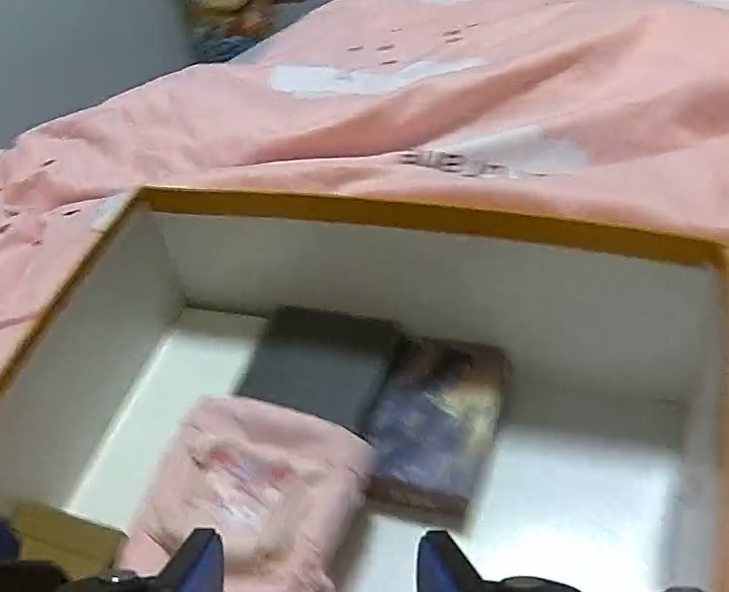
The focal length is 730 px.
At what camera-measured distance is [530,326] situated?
13.82 inches

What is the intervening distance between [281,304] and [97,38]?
161.7 cm

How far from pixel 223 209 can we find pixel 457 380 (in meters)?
0.144

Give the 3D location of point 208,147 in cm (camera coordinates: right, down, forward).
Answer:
(-13.3, -13.0, 62.2)

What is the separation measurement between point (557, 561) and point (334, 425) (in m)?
0.118

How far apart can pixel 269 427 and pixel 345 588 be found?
3.20 inches

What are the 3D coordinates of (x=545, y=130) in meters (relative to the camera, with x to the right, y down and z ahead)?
(0.142, -0.131, 0.559)

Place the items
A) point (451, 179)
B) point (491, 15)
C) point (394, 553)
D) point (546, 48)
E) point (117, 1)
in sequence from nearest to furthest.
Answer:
point (394, 553) → point (451, 179) → point (546, 48) → point (491, 15) → point (117, 1)

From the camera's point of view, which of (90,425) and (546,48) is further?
(546,48)

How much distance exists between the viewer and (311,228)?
1.153ft

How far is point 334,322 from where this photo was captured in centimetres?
38.8

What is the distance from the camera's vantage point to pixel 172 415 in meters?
0.367

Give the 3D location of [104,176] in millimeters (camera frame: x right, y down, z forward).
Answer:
(-231, -111, 631)

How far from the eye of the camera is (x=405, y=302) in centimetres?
36.8

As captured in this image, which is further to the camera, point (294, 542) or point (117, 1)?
point (117, 1)

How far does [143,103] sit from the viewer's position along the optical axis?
68.4 cm

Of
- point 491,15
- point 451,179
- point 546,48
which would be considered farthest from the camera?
point 491,15

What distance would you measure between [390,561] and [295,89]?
494mm

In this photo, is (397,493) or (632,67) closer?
(397,493)

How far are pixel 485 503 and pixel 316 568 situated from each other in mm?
96

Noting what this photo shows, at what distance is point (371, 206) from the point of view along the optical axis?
33.1 cm

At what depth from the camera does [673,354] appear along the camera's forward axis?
32.7cm

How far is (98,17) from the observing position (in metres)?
1.723
